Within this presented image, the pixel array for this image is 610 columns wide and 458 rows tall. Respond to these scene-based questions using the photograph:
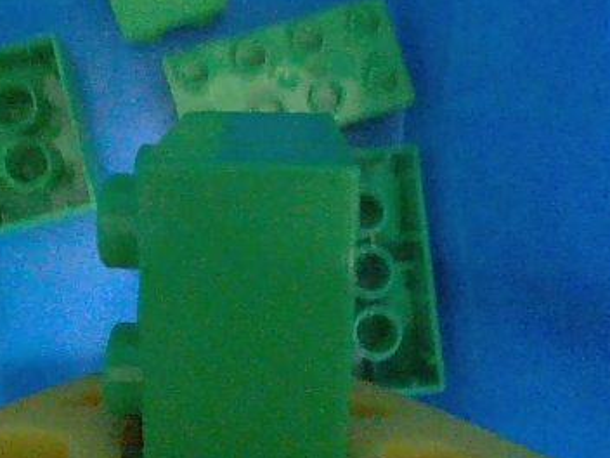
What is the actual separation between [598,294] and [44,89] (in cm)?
13.8

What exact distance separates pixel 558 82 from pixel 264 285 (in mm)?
83

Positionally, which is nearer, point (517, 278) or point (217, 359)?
point (217, 359)

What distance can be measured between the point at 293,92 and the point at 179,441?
0.420 ft

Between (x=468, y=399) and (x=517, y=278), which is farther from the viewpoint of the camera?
(x=468, y=399)

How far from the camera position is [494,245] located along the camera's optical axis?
15.3 centimetres

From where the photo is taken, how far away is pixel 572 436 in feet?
0.43

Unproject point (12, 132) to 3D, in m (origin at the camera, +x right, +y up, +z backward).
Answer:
(-0.077, 0.025, -0.168)

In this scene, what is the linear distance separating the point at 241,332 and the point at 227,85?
126 mm

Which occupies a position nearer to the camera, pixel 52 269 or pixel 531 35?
pixel 531 35

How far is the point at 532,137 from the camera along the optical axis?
0.434ft

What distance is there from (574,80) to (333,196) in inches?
2.95

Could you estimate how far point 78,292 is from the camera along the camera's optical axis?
0.19 metres

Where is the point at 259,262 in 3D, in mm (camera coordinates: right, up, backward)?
(-4, -3, -61)

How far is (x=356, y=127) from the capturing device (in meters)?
0.20

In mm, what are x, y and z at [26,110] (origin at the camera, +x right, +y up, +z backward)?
(-75, 32, -173)

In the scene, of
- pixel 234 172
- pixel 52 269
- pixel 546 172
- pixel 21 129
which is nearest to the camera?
pixel 234 172

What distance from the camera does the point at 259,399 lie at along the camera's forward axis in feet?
0.21

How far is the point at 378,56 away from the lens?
0.18 m

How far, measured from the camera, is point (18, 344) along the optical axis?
190mm

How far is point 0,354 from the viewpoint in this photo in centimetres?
18.9

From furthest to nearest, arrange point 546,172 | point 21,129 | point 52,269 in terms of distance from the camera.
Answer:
point 52,269 > point 21,129 > point 546,172
